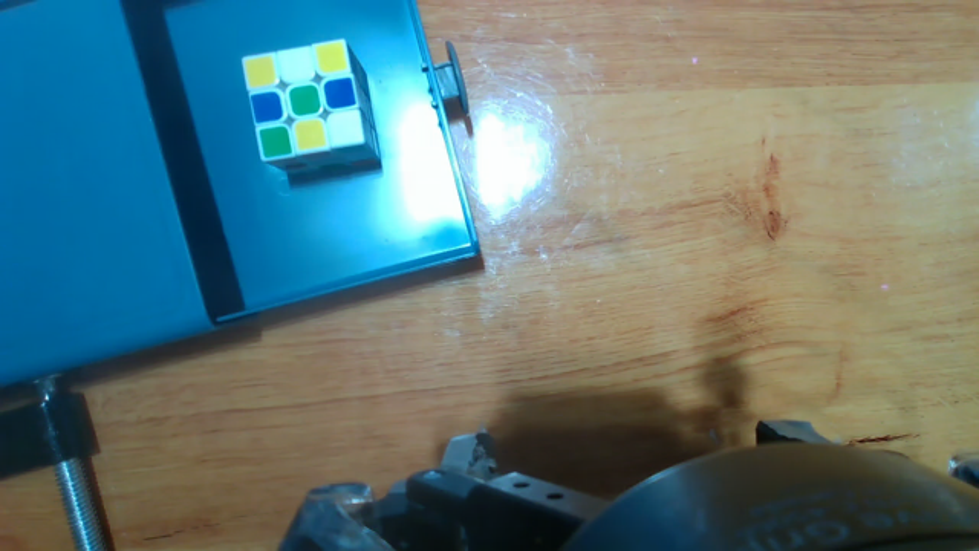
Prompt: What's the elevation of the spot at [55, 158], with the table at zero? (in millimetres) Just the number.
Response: 75

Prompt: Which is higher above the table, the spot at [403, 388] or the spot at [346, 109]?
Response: spot at [346, 109]

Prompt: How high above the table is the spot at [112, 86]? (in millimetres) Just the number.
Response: 76

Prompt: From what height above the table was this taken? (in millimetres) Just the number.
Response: 426

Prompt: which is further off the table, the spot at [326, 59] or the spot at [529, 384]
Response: spot at [326, 59]

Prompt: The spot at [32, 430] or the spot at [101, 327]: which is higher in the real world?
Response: spot at [101, 327]

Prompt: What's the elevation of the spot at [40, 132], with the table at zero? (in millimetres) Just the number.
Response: 76

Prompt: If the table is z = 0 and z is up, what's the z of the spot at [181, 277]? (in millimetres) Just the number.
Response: 74

